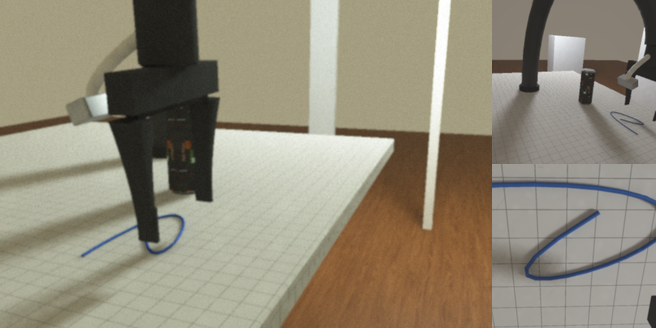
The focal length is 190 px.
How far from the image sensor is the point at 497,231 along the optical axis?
13.0 centimetres

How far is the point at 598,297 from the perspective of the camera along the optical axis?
0.160 meters

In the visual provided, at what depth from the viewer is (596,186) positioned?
0.400ft

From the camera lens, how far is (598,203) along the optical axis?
0.129m

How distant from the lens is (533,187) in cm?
12.1

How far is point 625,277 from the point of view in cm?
15.4

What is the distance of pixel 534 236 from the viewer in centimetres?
13.4

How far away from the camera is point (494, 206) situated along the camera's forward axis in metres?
0.123

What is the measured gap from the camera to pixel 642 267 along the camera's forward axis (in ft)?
0.499
